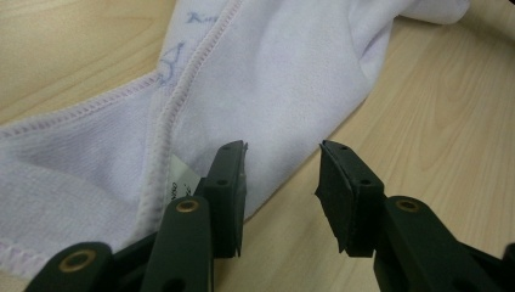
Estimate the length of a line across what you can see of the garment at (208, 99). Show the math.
True span ≈ 8.2 cm
Edges: (165, 37), (274, 192)
Span in the image = sqrt((274 - 165)^2 + (192 - 37)^2) = 189 px
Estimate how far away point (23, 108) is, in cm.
10.2
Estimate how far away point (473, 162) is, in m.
0.180
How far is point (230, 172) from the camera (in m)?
0.078
